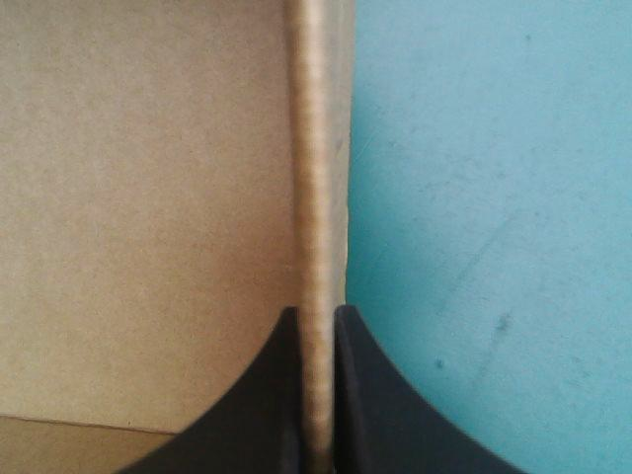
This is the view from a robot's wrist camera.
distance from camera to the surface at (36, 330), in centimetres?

Roughly 19.5 centimetres.

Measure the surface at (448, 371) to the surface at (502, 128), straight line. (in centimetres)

12.7 centimetres

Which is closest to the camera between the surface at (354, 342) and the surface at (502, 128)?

The surface at (354, 342) sits closer.

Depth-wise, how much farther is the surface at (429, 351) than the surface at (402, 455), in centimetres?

The surface at (429, 351) is 19.1 centimetres farther back.

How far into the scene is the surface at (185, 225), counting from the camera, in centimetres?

Approximately 17.8 centimetres.

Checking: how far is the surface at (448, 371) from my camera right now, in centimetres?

It's 25.3 centimetres away.

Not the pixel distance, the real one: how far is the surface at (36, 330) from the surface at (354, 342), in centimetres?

The distance is about 15.4 centimetres.

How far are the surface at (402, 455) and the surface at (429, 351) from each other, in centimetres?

About 20.1 centimetres.

